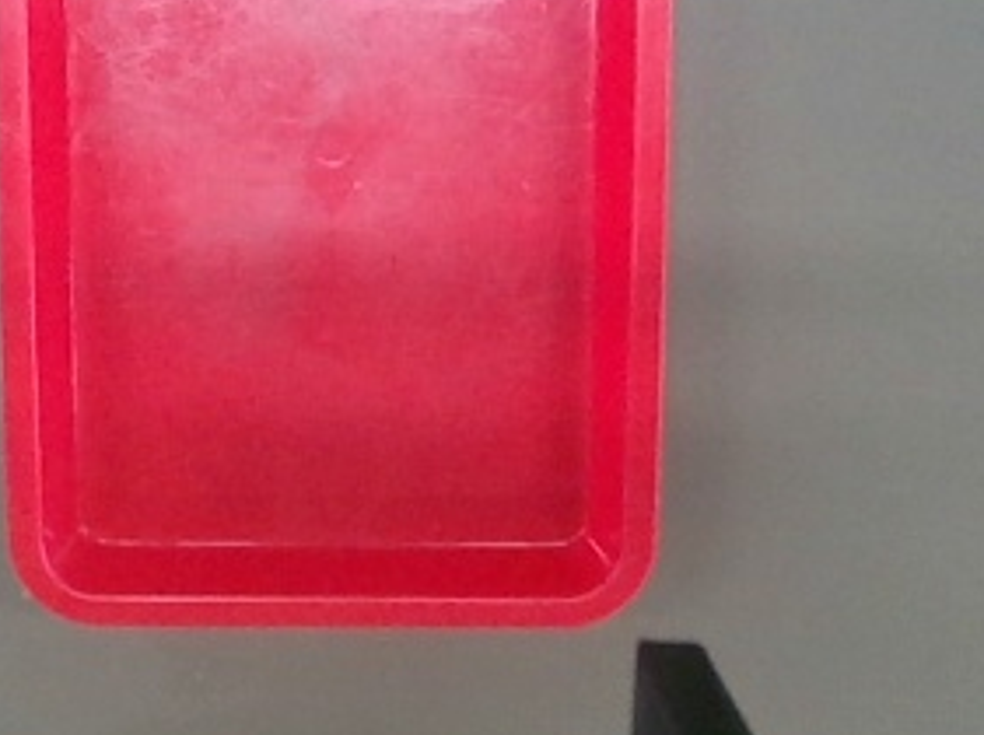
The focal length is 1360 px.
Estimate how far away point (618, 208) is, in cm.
54.9
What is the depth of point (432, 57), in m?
0.556
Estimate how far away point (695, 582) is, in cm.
58.1
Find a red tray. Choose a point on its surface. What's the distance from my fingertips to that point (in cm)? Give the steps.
Where the fingertips would meet: pixel (248, 670), depth ≈ 16.4 cm
Red tray: pixel (334, 50), depth ≈ 55.6 cm
Ahead = object depth − fingertip depth = 55.6 − 16.4 = 39.2 cm
Right of the fingertips ≈ 0.9 cm
Down from the fingertips ≈ -11.2 cm
Straight-line distance = √(ahead² + right² + down²) = √(39.2² + 0.9² + (-11.2)²) = 40.8 cm
